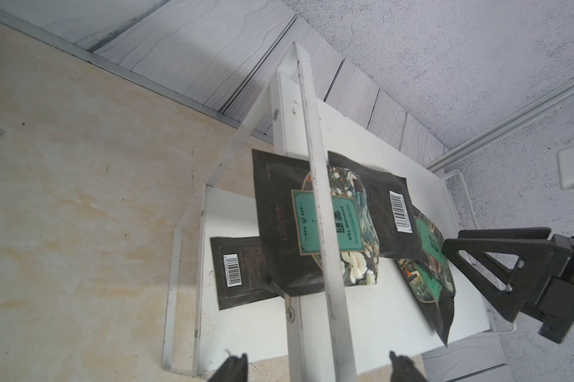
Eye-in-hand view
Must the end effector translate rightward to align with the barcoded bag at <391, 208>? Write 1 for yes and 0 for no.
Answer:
1
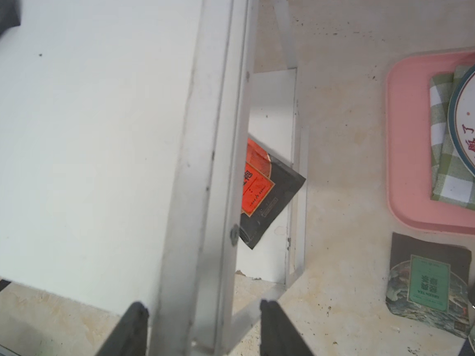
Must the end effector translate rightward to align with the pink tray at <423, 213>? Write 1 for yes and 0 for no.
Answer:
1
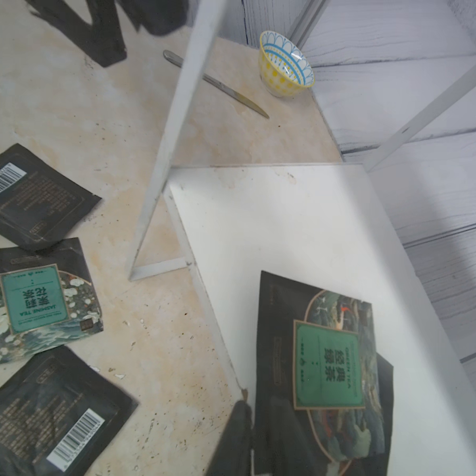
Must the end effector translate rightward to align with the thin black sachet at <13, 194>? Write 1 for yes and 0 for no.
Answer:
0
